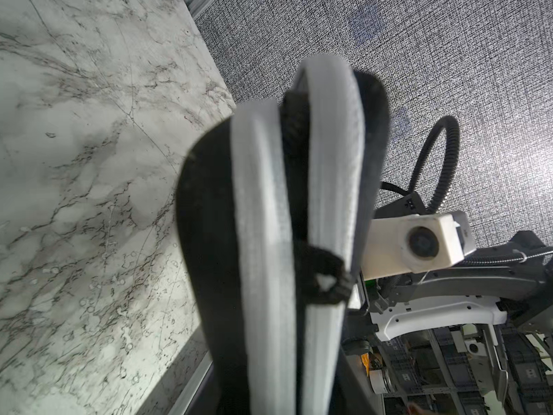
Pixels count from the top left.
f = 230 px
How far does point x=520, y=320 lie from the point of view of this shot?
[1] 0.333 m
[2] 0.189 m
1

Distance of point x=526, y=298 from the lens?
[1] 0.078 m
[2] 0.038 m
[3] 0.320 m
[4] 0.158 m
3

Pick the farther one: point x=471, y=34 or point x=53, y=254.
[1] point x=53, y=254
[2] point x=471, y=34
2

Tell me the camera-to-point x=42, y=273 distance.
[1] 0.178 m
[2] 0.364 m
1

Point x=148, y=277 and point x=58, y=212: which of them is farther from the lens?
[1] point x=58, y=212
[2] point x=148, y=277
2

